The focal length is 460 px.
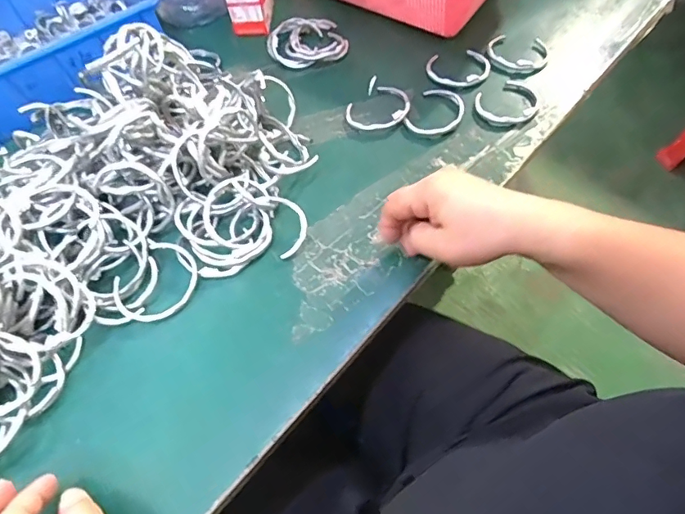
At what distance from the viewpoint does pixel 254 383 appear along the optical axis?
1.121ft

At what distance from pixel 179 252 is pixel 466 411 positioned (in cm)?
28.8

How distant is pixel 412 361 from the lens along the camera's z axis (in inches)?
17.37

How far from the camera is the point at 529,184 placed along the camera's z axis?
137.0cm

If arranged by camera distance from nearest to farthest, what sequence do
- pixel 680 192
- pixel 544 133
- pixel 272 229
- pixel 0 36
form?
pixel 272 229, pixel 544 133, pixel 0 36, pixel 680 192

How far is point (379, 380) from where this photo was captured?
43.7 cm

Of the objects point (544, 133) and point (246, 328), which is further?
point (544, 133)

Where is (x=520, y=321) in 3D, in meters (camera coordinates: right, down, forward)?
(0.439, 0.158, 1.125)

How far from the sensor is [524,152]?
17.32 inches

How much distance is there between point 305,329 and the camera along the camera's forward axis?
36.3cm

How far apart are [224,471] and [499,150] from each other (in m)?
0.365

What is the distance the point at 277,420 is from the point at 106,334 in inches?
6.11

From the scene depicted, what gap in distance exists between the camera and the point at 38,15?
0.556m

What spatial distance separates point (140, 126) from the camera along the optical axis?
384 millimetres

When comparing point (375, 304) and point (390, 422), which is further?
point (390, 422)

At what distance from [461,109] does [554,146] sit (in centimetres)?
107.7

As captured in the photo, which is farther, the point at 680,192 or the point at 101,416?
the point at 680,192

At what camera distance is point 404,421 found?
1.383 ft

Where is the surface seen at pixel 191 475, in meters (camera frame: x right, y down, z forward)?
(-0.102, 0.148, 0.313)

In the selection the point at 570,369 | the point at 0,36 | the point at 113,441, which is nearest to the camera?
the point at 113,441

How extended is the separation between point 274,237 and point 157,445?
184 millimetres

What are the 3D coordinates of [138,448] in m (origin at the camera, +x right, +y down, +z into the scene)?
(-0.140, 0.132, 0.319)

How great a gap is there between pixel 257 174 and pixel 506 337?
0.904m
